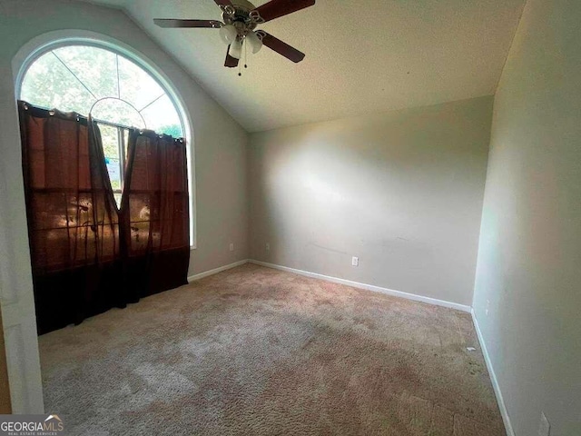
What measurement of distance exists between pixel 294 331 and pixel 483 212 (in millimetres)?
2372

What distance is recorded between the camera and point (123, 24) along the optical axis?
103 inches

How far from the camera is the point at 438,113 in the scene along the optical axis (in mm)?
2732

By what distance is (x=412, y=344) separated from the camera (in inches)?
81.7

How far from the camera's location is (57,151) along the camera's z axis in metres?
2.18

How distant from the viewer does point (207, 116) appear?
11.6 feet

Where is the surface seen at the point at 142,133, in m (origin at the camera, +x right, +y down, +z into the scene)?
(-1.76, -1.01, 2.78)

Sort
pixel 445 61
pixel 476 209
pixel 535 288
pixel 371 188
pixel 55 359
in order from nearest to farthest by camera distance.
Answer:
pixel 535 288, pixel 55 359, pixel 445 61, pixel 476 209, pixel 371 188

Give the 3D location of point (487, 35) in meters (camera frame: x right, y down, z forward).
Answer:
(1.59, -1.46, 1.88)

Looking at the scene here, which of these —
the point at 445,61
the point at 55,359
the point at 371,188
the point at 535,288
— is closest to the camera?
the point at 535,288

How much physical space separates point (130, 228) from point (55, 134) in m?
1.11

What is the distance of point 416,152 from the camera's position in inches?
113

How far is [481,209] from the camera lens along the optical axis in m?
2.59

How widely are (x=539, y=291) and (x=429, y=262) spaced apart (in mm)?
1903

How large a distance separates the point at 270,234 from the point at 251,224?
0.48 m

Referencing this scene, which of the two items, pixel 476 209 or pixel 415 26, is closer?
pixel 415 26

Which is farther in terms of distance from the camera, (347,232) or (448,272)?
(347,232)

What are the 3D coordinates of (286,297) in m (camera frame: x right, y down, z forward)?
(-0.05, 1.02, 3.00)

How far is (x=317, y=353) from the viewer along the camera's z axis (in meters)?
1.94

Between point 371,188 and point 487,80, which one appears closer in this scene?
point 487,80

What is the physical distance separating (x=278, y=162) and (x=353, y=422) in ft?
11.3

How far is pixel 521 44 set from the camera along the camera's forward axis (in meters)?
1.62

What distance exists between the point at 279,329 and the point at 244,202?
257cm
